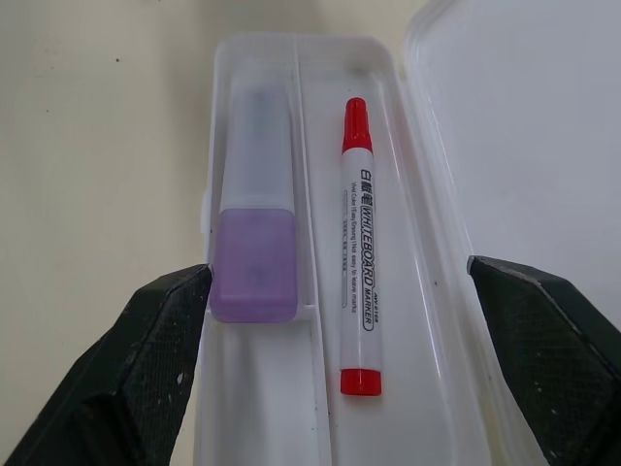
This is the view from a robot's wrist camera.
Next: the surface at (330,108) or the surface at (216,315), which is closer to the camera?
(A) the surface at (330,108)
(B) the surface at (216,315)
Answer: B
I'd like the distance from the camera to the surface at (440,40).
(A) 354 millimeters
(B) 727 millimeters
(C) 172 millimeters
Answer: C
the camera and the surface at (268,168) more than 340 millimeters apart?
(A) Yes
(B) No
Answer: B
Give me the depth of the surface at (363,193).
(A) 154 millimeters
(B) 67 millimeters
(C) 233 millimeters
(D) 101 millimeters
Answer: A
In this picture, how far from the camera is the surface at (234,55)?
(A) 100 millimeters
(B) 187 millimeters
(C) 350 millimeters
(D) 654 millimeters
Answer: B
Find the distance between the surface at (198,125) and the camera.
(A) 256 millimeters
(B) 172 millimeters
Answer: B
